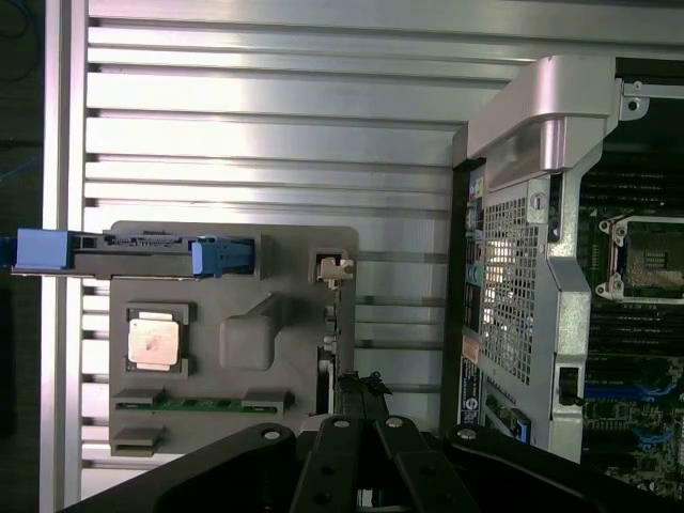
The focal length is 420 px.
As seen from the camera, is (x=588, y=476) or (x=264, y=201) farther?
(x=264, y=201)

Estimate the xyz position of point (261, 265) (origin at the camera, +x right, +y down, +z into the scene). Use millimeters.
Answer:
(-64, 3, 336)

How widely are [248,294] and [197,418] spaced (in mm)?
120

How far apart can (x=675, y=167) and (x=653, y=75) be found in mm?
197

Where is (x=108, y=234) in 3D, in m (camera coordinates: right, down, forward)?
(-0.124, -0.014, 0.223)

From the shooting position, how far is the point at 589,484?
0.262ft

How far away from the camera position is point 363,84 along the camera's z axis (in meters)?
0.37

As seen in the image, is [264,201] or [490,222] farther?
[264,201]

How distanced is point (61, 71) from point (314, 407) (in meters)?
0.38

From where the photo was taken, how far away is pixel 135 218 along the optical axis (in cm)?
37.5

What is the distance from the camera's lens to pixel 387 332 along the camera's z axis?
0.38 metres

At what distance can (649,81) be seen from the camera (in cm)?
20.8

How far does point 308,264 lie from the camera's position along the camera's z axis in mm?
371

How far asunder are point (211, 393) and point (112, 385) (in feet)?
0.29

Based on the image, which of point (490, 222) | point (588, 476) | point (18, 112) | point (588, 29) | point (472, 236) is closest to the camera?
point (588, 476)

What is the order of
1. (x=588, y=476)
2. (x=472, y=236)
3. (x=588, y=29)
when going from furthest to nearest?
(x=588, y=29) > (x=472, y=236) > (x=588, y=476)

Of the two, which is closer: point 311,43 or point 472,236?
point 472,236

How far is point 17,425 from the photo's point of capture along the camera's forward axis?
4.018ft

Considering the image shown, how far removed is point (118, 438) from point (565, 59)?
0.42 m

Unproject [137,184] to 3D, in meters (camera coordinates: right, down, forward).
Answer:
(-0.182, -0.069, 0.374)

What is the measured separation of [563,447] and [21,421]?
150.8 cm

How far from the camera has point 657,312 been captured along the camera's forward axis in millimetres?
360

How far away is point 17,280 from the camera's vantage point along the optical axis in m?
1.21
